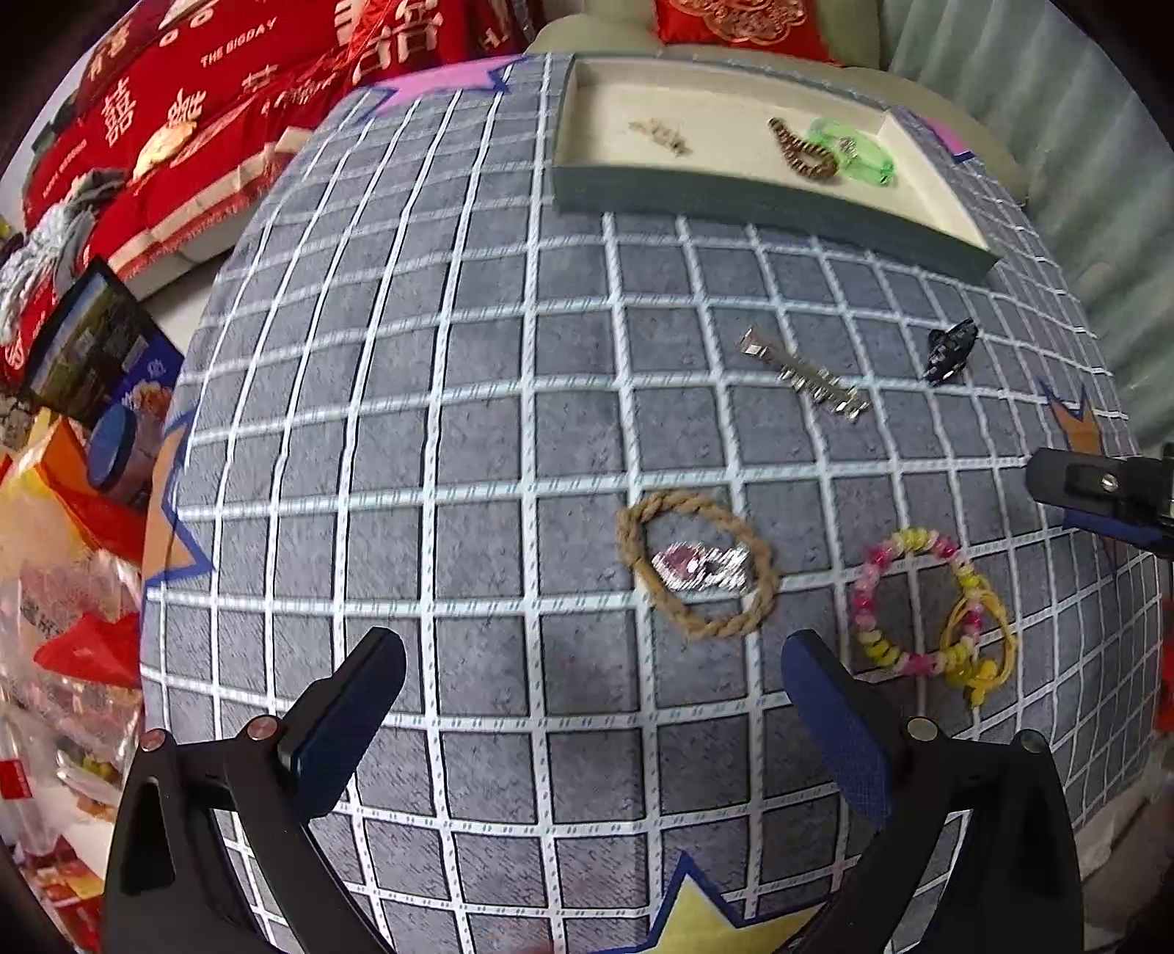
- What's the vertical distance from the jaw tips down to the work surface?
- The tips are 2.6 cm up.
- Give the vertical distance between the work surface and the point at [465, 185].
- It's 0.0 cm up.
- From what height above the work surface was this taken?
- It's 16.1 cm up.
